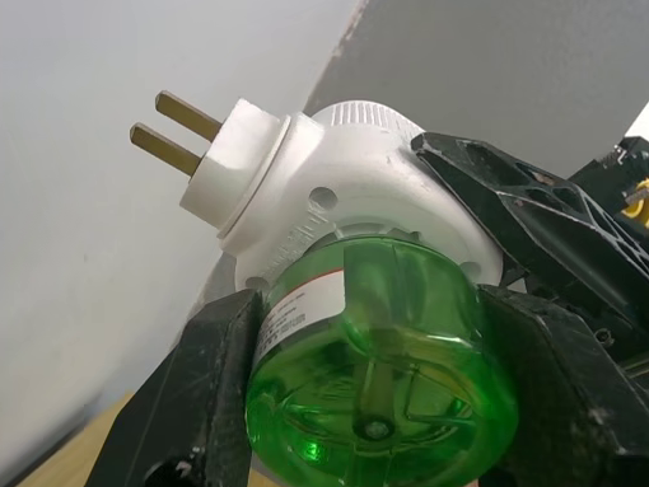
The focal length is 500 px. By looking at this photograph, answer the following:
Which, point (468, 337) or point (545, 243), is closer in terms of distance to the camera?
point (468, 337)

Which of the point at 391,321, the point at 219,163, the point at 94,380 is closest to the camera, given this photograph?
the point at 391,321

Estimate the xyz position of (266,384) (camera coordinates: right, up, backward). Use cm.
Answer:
(-0.9, -2.2, -7.6)

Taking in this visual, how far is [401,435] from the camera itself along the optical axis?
8.1cm

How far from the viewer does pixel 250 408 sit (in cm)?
7.8

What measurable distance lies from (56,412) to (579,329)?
525 mm

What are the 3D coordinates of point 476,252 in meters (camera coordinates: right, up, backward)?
(0.031, -0.002, -0.103)

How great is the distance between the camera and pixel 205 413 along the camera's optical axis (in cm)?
6.1

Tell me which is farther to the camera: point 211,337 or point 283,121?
point 283,121

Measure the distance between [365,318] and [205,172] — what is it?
0.160 feet

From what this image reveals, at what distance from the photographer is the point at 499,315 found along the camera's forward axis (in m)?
0.086

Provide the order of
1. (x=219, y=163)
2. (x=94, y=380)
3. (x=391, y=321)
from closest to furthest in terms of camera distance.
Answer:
(x=391, y=321) < (x=219, y=163) < (x=94, y=380)

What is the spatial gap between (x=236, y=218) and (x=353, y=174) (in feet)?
0.084

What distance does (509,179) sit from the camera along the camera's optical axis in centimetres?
11.1

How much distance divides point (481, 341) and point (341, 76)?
2.050 ft

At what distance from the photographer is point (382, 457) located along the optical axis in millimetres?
84

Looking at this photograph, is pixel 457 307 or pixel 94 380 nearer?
pixel 457 307

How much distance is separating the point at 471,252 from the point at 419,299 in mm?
29

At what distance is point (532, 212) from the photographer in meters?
0.105

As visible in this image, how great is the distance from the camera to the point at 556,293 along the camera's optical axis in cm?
10.3

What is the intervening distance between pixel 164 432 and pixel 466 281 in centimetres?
5.7

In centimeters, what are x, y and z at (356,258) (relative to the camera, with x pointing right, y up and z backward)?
(0.6, -0.3, -8.7)

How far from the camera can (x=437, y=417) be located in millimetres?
78
